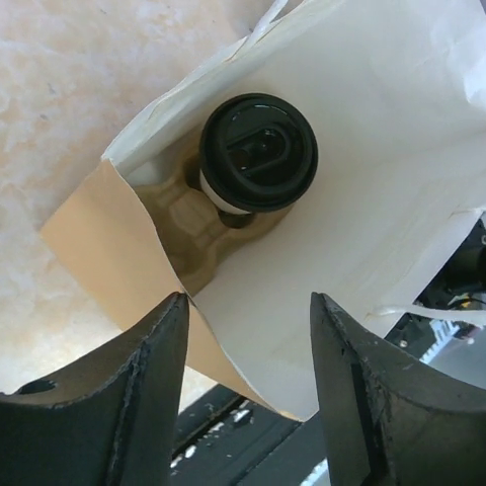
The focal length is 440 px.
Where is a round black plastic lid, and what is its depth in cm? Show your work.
Pixel: (257, 144)
Endpoints: (259, 93), (259, 212)
Size in pixels = 212 - 93 = 119 px
Actual size: about 8.4 cm
Distance = focal length * actual size / size in pixels = 440 * 8.4 / 119 = 31.1 cm
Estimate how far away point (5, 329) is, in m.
0.349
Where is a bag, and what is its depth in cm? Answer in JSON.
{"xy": [388, 70], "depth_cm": 28.0}
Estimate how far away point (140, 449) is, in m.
0.083
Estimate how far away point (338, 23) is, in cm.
27.0
